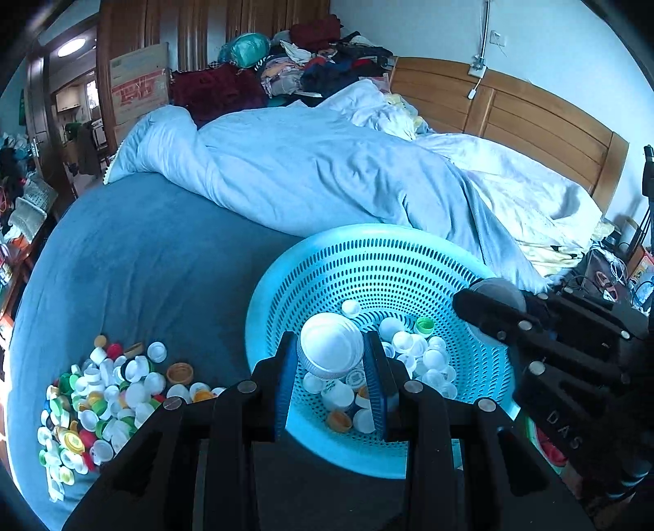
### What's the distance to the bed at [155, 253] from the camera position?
Roughly 18.7in.

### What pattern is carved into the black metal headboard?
The headboard is not black metal; it is brown and looks wooden, with plain panels.

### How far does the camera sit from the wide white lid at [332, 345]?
Roughly 4.5in.

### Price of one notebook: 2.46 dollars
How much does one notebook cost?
2.46 dollars

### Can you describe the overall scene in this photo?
A robot gripper reaches over a bed in a cluttered bedroom, where a plastic basket and many small caps have been placed. Rumpled bedding lies across the mattress, and a heap of clothes is piled up behind it. An open doorway on the left leads to another room.

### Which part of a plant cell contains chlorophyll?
Chlorophyll is found in the chloroplasts.

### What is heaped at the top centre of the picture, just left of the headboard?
A pile of clothes

